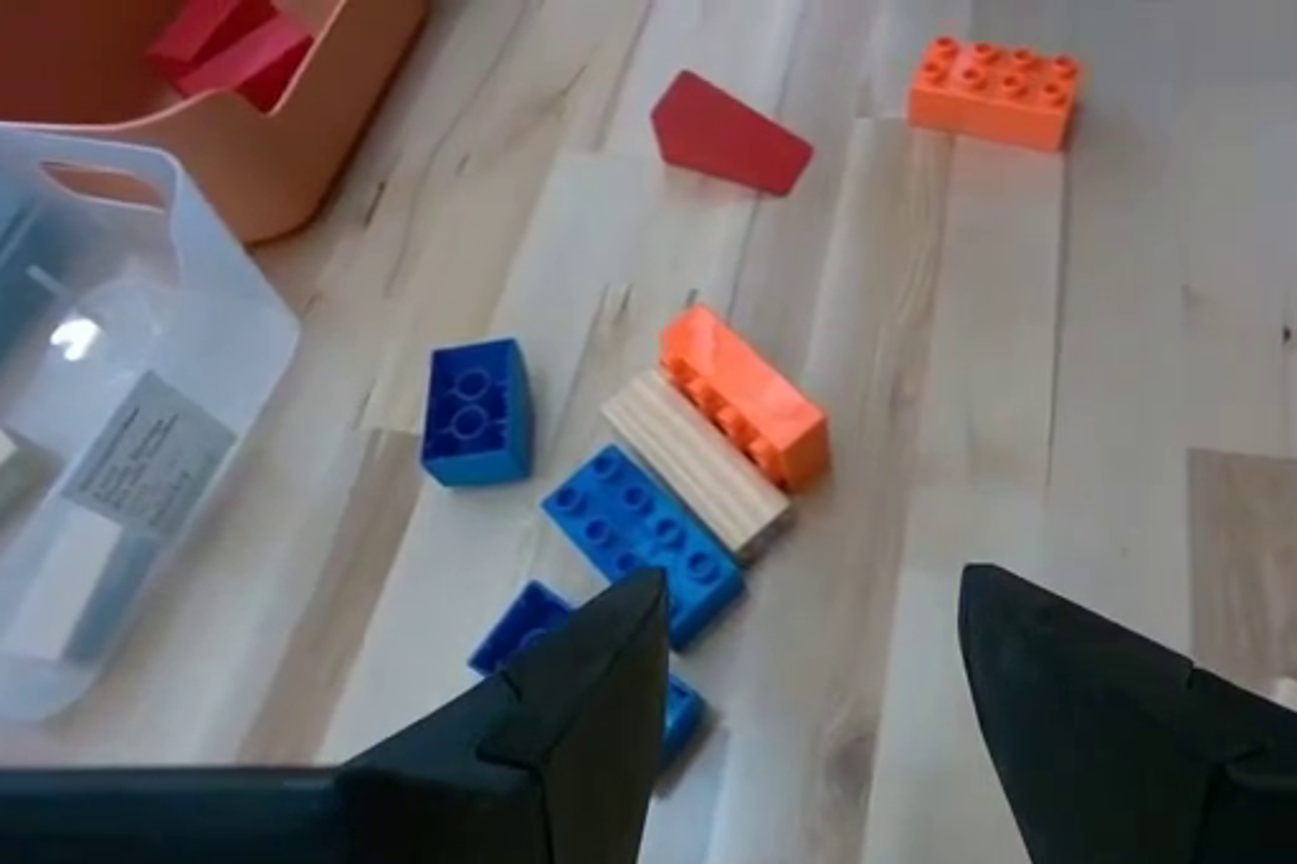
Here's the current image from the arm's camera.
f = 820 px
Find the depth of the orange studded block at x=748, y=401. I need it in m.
0.27
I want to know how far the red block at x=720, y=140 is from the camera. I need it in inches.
14
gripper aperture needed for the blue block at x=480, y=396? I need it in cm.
4
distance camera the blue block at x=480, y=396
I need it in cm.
29
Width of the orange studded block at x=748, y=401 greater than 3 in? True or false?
false
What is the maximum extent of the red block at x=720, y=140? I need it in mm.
64
